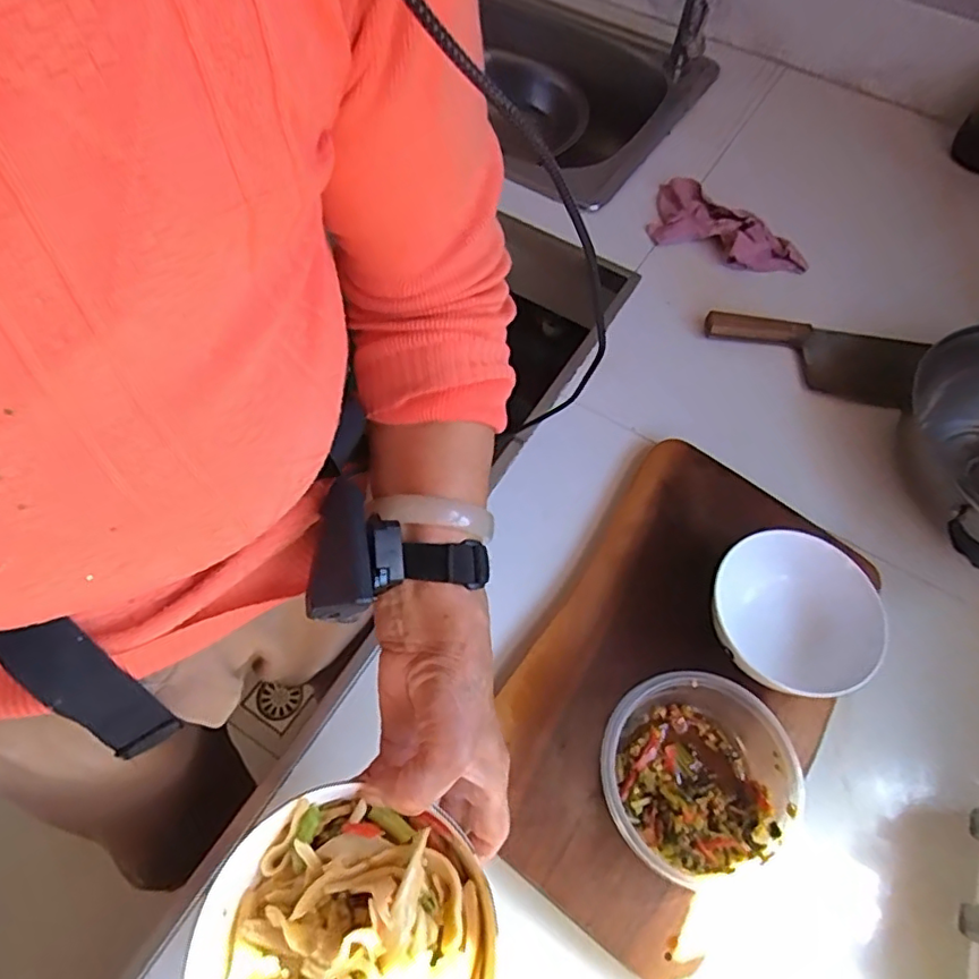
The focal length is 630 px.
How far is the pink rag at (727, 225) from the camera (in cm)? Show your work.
Edge pixels: (651, 221), (807, 269)
Physical size ~ 20.4 cm
Size in pixels = sqrt((807 - 651)**2 + (269 - 221)**2) = 163 px
Distance = focal length * physical size / size in pixels = 630 * 20.4 / 163 = 78.8 cm
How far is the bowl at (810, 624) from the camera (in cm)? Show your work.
Edge pixels: (711, 614), (886, 614)
Physical size ~ 13.9 cm
Size in pixels = 886 - 711 = 175 px
Distance = focal length * physical size / size in pixels = 630 * 13.9 / 175 = 50.0 cm
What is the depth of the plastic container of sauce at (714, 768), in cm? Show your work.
Edge pixels: (696, 671), (696, 890)
Physical size ~ 15.6 cm
Size in pixels = 890 - 671 = 219 px
Distance = focal length * physical size / size in pixels = 630 * 15.6 / 219 = 44.9 cm
